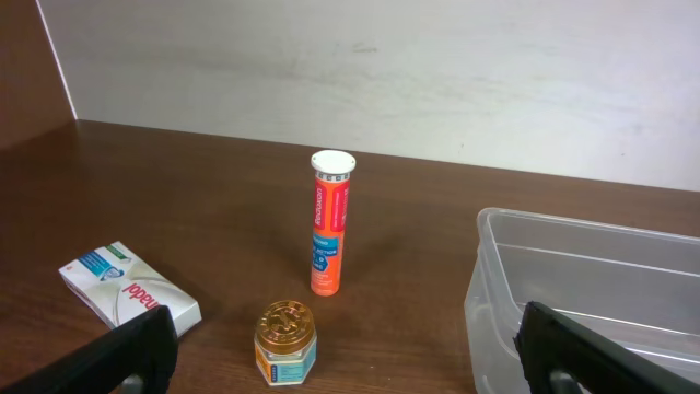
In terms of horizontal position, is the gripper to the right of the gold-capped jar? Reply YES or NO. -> YES
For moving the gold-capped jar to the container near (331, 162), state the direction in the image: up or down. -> up
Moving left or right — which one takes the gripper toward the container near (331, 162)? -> left
